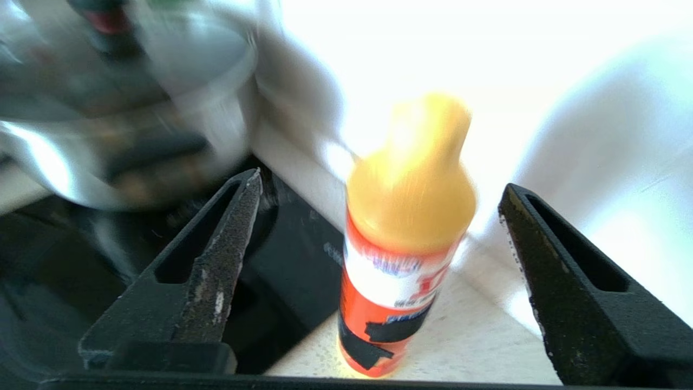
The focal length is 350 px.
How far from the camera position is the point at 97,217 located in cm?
35.6

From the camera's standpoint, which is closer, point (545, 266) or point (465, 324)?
point (545, 266)

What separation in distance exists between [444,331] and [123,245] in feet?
1.004

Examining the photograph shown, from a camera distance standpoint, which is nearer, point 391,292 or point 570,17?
point 391,292

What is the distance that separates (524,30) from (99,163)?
34.1 centimetres

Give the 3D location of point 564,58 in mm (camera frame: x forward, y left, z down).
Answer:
(220, -136, -88)

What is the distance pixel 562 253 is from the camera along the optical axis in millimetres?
90

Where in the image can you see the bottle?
(403, 254)

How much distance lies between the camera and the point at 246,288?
311 millimetres

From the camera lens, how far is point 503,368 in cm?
27.5

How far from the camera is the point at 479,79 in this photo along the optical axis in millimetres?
271

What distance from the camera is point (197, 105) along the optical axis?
0.304 meters

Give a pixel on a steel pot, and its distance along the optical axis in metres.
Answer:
(108, 82), 0.340 metres

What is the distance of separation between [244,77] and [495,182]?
0.250 meters

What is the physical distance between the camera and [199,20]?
1.335 ft

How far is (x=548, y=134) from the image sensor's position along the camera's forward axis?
251 mm

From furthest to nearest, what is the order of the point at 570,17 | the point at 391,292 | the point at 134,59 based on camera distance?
the point at 134,59 → the point at 570,17 → the point at 391,292

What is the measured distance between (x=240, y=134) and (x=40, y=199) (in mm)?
231

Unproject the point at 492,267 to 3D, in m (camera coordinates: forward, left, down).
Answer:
(0.331, -0.137, 0.064)
